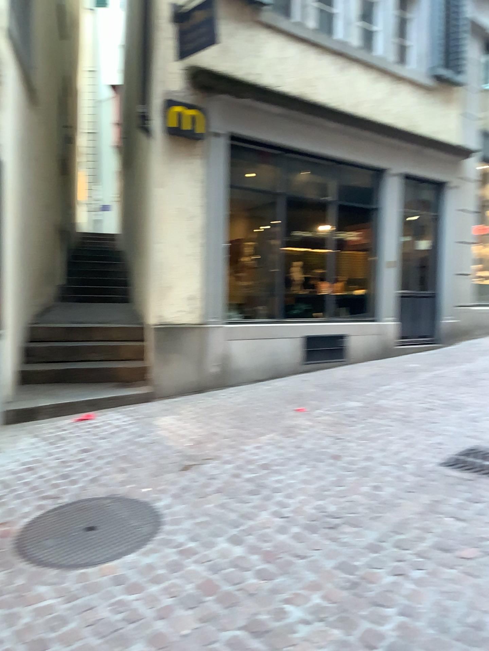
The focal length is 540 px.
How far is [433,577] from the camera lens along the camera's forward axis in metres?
2.20

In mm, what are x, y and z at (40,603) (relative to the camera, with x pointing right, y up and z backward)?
(-811, -1140, -2172)

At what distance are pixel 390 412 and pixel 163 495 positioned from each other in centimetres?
225

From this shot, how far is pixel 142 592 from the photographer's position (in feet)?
7.29

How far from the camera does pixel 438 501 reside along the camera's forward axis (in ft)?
9.59

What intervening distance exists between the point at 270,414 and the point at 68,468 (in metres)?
1.74

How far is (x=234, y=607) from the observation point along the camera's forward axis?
210 cm

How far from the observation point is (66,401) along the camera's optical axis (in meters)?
4.87

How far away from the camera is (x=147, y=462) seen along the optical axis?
3.60m

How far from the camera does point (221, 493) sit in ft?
10.2

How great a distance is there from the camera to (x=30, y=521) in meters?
2.84

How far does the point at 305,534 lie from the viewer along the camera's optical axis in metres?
2.62

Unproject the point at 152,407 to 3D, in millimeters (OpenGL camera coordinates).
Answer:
(-820, -802, -4910)

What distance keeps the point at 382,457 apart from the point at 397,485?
1.44 ft

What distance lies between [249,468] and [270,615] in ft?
4.71

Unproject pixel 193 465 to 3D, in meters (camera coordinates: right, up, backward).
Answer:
(-0.33, -0.96, -3.54)

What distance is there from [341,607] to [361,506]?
2.89ft
